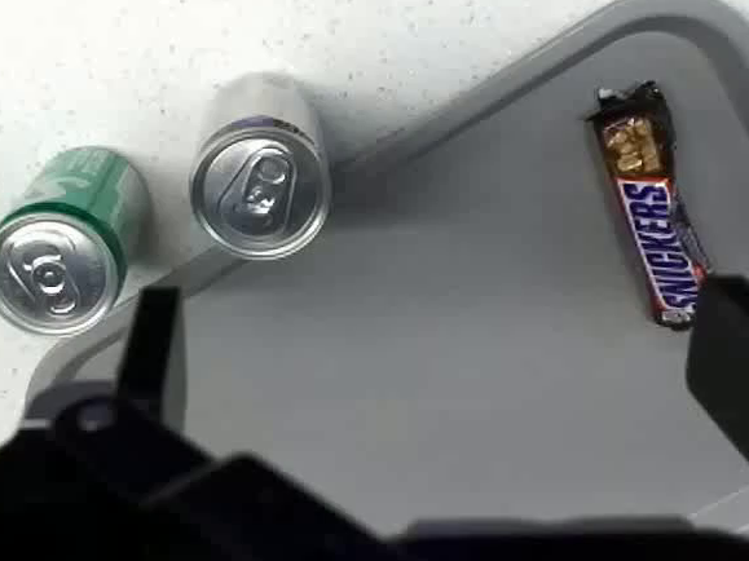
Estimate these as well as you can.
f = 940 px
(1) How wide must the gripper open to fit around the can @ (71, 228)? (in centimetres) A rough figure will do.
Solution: 5 centimetres.
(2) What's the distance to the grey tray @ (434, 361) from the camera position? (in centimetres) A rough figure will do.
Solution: 50 centimetres.
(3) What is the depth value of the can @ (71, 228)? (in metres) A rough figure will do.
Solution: 0.37 metres.
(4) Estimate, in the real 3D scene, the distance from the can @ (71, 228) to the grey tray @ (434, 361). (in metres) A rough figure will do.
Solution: 0.22 metres.
